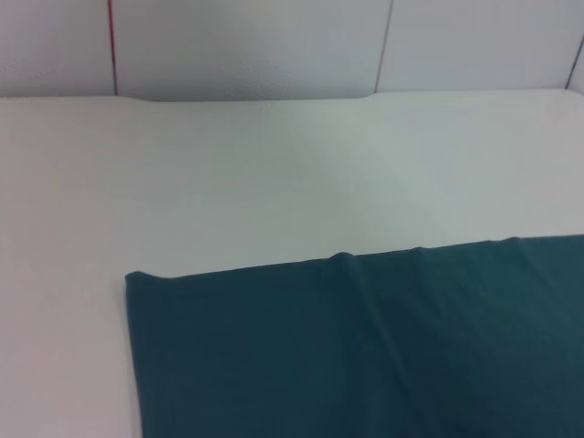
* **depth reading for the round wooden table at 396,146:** no round wooden table in this image
